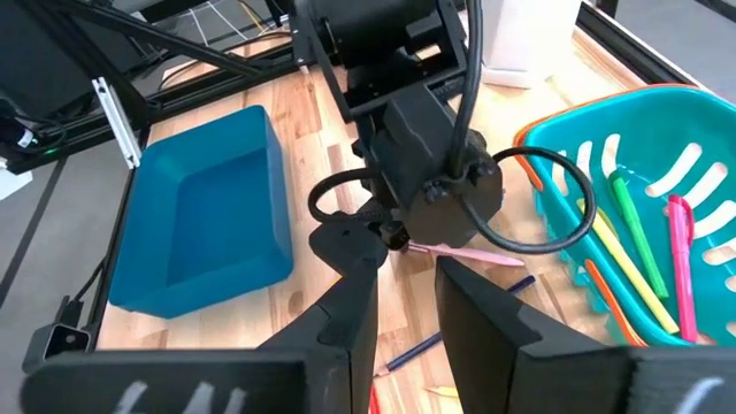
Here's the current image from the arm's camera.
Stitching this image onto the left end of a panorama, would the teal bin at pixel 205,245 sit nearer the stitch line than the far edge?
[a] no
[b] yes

a

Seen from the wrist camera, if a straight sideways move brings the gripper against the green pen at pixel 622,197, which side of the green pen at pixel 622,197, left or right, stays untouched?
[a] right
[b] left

a

